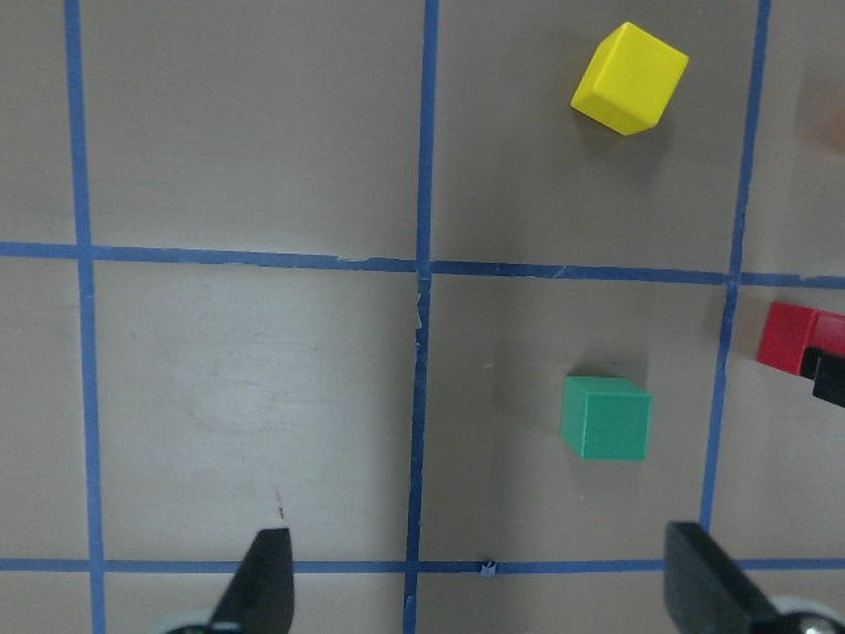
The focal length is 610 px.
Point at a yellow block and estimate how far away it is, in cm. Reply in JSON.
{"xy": [629, 82], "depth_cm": 39.7}
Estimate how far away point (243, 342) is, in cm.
45.0
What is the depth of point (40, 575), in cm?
46.3
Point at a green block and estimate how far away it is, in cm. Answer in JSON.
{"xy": [605, 423], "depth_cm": 43.0}
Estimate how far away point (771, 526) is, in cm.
51.1
